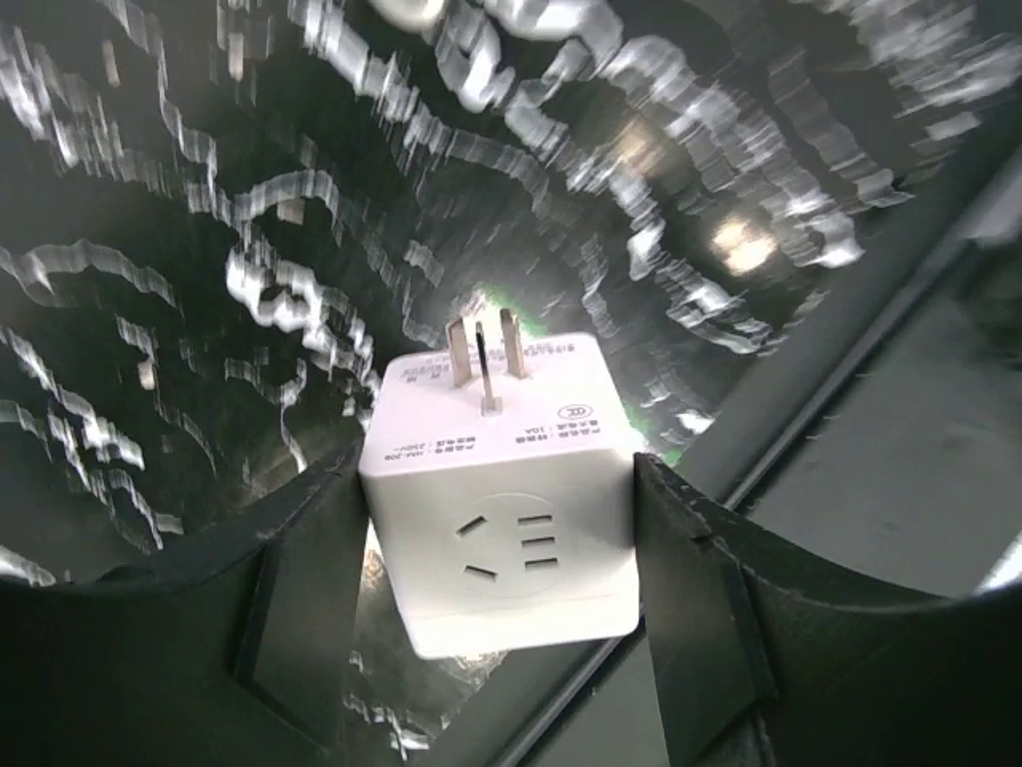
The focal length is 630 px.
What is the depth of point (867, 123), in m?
0.296
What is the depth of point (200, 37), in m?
0.257
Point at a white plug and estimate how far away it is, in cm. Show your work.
Pixel: (495, 472)
Edges: (368, 499), (632, 463)
Size in pixels = √((632 - 368)² + (499 - 463)²) = 266 px
Physical size ≈ 5.6 cm
Depth = focal length × physical size / size in pixels = 630 × 5.6 / 266 = 13.3 cm
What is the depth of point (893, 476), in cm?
29.9
